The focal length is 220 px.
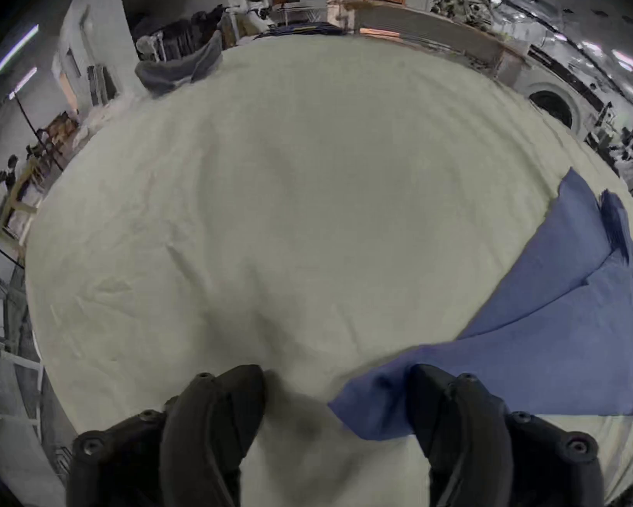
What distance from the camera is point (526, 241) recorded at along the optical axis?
0.135 metres

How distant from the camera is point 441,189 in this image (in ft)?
0.505

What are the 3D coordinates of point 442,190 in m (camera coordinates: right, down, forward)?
(0.100, -0.052, 0.153)

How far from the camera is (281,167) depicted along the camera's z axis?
16.8cm

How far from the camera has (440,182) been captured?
15.7 centimetres

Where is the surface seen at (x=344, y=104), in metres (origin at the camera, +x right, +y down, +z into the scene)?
(0.026, -0.157, 0.197)

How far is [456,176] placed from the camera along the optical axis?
0.520 feet

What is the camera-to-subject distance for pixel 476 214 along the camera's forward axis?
0.144 meters

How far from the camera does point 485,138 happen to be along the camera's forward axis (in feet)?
0.586

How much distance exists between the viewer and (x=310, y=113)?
193mm

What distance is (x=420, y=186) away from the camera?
0.155 meters

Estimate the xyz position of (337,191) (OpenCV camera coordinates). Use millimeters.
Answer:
(15, -45, 156)
